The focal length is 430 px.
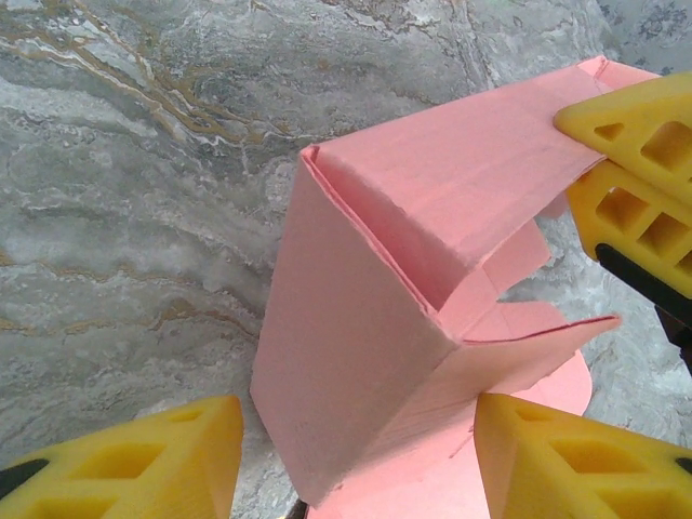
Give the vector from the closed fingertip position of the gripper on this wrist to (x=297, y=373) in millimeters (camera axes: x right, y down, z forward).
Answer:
(-15, -7, 13)

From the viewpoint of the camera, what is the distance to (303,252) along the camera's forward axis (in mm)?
85

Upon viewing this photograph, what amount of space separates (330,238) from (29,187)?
109 mm

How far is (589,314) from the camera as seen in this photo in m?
0.30

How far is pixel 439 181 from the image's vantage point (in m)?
0.08

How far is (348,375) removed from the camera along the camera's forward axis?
86 millimetres

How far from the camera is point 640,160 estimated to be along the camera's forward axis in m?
0.11

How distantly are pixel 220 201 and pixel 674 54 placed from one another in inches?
24.12

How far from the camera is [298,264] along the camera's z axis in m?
0.09

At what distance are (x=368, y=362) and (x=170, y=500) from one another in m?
0.04

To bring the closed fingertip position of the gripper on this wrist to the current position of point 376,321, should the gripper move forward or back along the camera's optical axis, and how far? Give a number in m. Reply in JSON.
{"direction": "back", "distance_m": 0.020}

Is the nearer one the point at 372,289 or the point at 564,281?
the point at 372,289

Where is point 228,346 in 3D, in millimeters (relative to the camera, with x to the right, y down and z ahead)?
(-43, 31, 150)

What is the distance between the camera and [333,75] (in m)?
0.21

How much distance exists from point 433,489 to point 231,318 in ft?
0.37

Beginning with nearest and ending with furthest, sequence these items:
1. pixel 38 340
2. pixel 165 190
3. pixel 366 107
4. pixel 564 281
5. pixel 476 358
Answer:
1. pixel 476 358
2. pixel 38 340
3. pixel 165 190
4. pixel 366 107
5. pixel 564 281

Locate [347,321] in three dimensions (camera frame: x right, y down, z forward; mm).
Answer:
(-1, 12, 80)

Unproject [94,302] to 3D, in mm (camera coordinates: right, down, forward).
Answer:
(-79, 13, 130)

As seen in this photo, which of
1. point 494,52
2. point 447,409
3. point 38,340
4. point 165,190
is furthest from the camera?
point 494,52

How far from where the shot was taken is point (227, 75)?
178mm

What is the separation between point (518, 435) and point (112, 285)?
0.12 meters

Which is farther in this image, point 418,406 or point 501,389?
point 501,389

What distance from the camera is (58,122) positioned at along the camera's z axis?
0.447ft

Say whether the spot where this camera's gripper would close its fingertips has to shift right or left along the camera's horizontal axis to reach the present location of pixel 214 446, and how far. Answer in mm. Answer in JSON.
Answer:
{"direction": "left", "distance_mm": 26}

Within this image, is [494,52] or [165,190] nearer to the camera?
[165,190]

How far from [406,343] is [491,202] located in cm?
3.0

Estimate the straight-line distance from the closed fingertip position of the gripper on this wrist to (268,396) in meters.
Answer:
0.05
